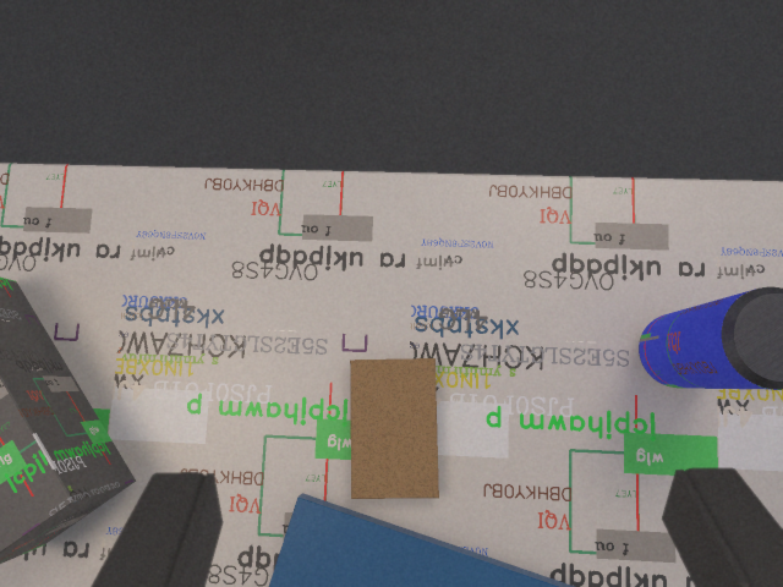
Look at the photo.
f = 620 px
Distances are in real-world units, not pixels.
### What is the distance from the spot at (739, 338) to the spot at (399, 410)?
0.218 m.

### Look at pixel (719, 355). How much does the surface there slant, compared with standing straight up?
1°.

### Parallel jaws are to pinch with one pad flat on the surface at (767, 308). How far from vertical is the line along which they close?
0°.

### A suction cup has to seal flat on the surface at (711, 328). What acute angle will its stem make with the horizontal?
0°.

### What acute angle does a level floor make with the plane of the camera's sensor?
9°.

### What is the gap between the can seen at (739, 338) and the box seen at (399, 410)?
0.145 m.

